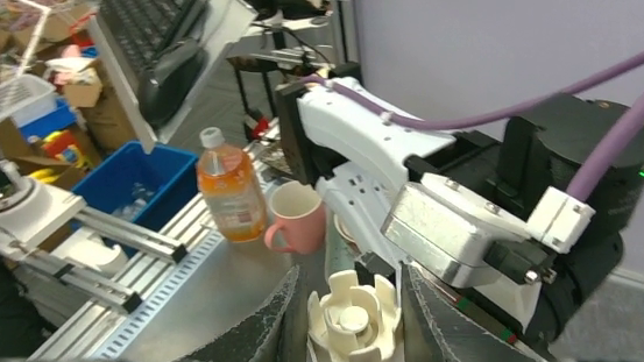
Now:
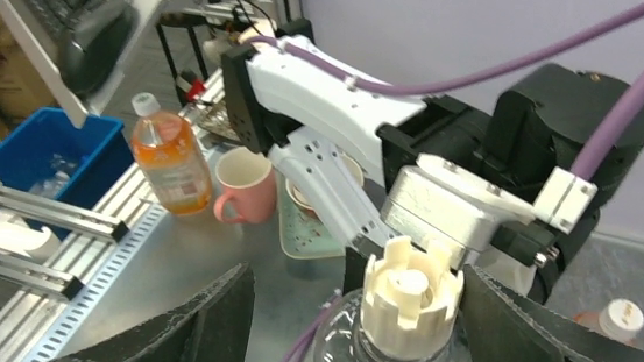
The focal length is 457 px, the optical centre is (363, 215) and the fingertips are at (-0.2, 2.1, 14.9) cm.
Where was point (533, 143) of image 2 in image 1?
[538, 167]
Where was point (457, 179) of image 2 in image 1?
[456, 196]
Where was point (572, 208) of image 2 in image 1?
[564, 227]
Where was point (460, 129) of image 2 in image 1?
[484, 162]
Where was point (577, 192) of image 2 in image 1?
[569, 211]
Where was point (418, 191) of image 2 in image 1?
[416, 204]
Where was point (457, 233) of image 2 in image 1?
[449, 246]
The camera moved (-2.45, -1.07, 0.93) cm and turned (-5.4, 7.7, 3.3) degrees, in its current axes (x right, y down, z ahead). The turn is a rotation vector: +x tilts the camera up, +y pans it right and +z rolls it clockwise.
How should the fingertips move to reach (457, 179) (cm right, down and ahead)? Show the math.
Same point in image 1: (456, 196)
Lens distortion: small
Without the rotation = (456, 196) rotated by (5.4, -7.7, -3.3) degrees = (391, 150)
Shift in x = 391 − 457 = -66 px
Pixels from centre = 391 − 363 = 28 px
Depth = (focal length × move right − pixels from centre × move ahead) ÷ shift = (457 × (-2.45) − 28 × 0.93) ÷ (-66) = (-1119.65 − 26.04) ÷ (-66) = -1145.69 ÷ (-66) = 17.4 cm
Right of the camera = (x − centre x) × depth ÷ focal length = (457 − 363) × 17.4 ÷ 457 = 3.6 cm
Down from the camera = (y − centre y) × depth ÷ focal length = (179 − 215) × 17.4 ÷ 457 = -1.4 cm
Offset = (right, down, depth) − fingertips = (3.6, -1.4, 17.4) − (-0.2, 2.1, 14.9) = (3.8, -3.5, 2.5) cm
Between the fingers? no
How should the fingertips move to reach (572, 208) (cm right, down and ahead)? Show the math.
Same point in image 1: (564, 227)
Lens distortion: small
Without the rotation = (564, 227) rotated by (5.4, -7.7, -3.3) degrees = (494, 175)
Shift in x = 494 − 572 = -78 px
Pixels from centre = 494 − 363 = 131 px
Depth = (focal length × move right − pixels from centre × move ahead) ÷ shift = (457 × (-2.45) − 131 × 0.93) ÷ (-78) = (-1119.65 − 121.83) ÷ (-78) = -1241.48 ÷ (-78) = 15.9 cm
Right of the camera = (x − centre x) × depth ÷ focal length = (572 − 363) × 15.9 ÷ 457 = 7.3 cm
Down from the camera = (y − centre y) × depth ÷ focal length = (208 − 215) × 15.9 ÷ 457 = -0.2 cm
Offset = (right, down, depth) − fingertips = (7.3, -0.2, 15.9) − (-0.2, 2.1, 14.9) = (7.5, -2.3, 1.0) cm
Between the fingers? no
